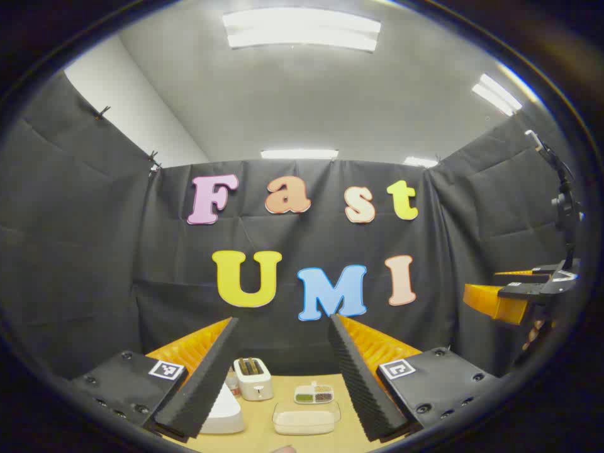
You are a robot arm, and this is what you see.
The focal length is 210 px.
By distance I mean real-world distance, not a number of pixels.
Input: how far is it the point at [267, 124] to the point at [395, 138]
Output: The vector from the point at [267, 124] to the point at [395, 138] has a length of 2.00 m.
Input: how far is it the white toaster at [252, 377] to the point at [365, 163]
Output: The vector from the white toaster at [252, 377] to the point at [365, 163] has a length of 1.41 m.
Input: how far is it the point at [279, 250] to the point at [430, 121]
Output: The vector from the point at [279, 250] to the point at [430, 121] has a length of 3.00 m.
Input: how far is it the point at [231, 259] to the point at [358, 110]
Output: The vector from the point at [231, 259] to the point at [358, 110] has a length of 2.66 m.
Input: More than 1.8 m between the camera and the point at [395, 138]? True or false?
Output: true
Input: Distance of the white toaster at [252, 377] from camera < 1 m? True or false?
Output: true
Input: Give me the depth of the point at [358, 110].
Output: In camera coordinates, the point at [358, 110] has a depth of 2.27 m.
